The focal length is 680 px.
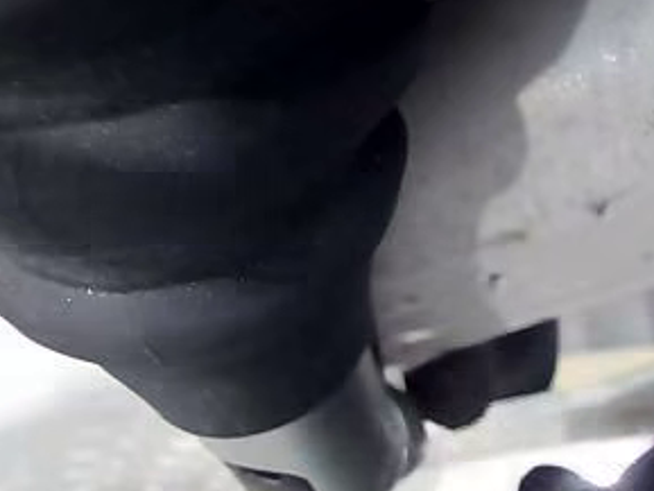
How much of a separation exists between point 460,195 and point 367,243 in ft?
0.049

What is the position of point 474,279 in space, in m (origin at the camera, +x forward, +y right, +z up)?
(0.082, 0.018, -0.004)

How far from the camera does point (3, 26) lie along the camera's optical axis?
0.044m

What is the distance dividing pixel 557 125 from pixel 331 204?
25mm

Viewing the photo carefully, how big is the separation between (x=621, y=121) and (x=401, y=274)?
31mm

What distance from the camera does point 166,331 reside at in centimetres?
6.5

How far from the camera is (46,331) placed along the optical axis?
2.79 inches

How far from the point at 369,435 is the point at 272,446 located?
13 millimetres

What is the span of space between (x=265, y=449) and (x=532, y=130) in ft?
0.154

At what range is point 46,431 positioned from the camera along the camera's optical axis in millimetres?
136

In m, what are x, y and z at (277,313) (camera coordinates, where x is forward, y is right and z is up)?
(0.064, -0.004, -0.006)

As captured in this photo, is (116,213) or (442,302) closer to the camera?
(116,213)

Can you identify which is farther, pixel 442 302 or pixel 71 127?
pixel 442 302

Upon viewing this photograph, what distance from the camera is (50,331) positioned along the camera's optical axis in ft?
0.231

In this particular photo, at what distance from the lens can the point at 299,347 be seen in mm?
69

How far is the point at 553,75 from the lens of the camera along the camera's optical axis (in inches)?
2.55

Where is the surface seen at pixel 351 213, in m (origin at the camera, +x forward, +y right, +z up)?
(0.062, 0.002, 0.003)

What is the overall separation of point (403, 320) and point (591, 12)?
4.6cm

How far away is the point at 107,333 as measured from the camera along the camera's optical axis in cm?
6.7

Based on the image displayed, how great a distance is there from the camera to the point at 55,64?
4.7 cm
